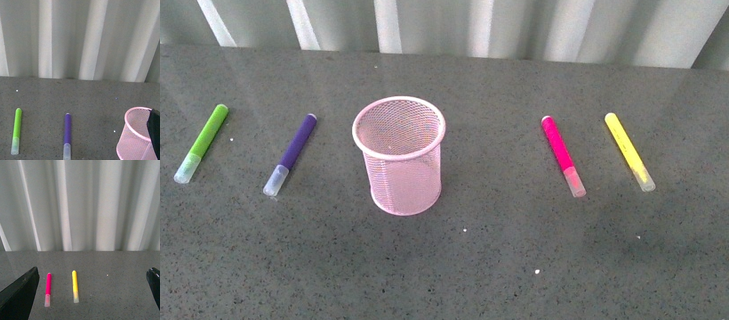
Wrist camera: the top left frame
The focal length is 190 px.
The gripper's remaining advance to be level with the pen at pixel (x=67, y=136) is 23cm.
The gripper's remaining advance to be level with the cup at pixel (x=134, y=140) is 16cm.
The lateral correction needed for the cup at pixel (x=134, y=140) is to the right.
